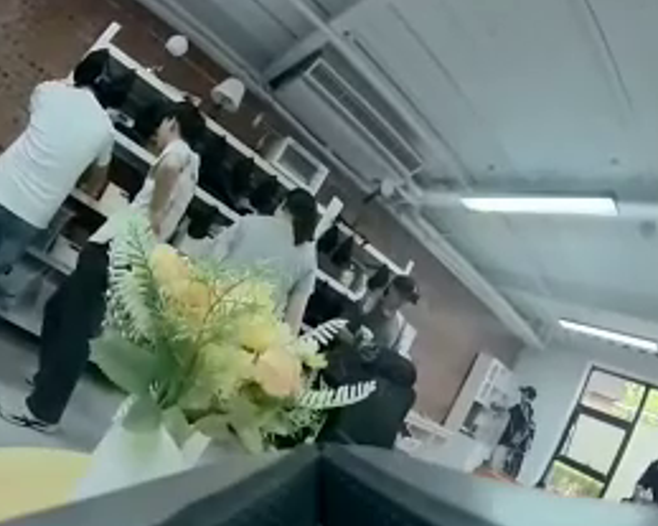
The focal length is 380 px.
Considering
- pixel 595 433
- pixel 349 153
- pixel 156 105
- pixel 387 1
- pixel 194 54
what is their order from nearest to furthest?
pixel 387 1 → pixel 156 105 → pixel 194 54 → pixel 349 153 → pixel 595 433

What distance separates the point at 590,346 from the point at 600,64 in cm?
401.9

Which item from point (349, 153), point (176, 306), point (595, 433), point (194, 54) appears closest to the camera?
point (176, 306)

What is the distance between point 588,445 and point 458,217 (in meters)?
3.45

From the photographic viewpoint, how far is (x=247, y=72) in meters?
3.01

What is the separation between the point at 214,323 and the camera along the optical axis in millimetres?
225

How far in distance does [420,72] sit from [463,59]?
0.38 meters

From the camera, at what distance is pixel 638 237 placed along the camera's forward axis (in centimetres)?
268.2

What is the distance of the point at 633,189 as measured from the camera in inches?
90.92

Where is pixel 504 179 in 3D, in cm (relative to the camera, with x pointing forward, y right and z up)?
(313.5, 152.5, 72.2)

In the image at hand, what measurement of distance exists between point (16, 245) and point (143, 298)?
1785 millimetres

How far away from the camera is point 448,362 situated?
4868mm

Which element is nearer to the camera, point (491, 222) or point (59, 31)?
point (59, 31)

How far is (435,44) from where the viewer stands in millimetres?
2194

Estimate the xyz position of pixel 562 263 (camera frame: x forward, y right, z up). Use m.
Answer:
(3.760, 2.494, -0.008)

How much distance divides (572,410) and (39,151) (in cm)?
581.6

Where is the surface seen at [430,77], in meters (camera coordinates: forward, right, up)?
(2.499, 0.724, 1.304)

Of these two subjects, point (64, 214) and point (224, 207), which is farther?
point (224, 207)

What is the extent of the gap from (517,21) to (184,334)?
2308mm

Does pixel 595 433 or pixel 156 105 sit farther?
pixel 595 433

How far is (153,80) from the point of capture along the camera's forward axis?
2.16 m

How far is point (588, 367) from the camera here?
437.2cm

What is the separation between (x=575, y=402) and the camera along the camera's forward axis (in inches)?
171.64
